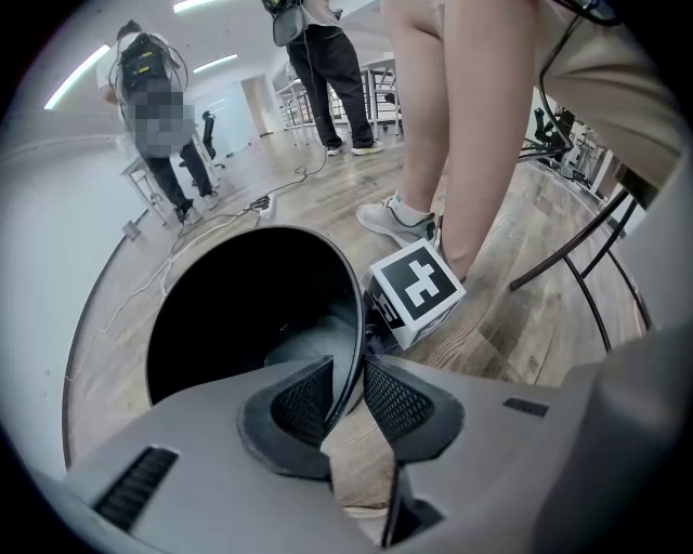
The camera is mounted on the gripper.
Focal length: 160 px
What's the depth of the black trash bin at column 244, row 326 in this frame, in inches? About 8.1 in.
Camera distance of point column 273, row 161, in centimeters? About 141.7 cm.
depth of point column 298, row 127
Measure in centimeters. About 310.0 cm.
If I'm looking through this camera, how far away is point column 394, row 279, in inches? About 5.2 in.
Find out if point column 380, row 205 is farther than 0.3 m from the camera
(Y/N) Y.
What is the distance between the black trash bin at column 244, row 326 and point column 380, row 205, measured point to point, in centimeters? About 51.1 cm.
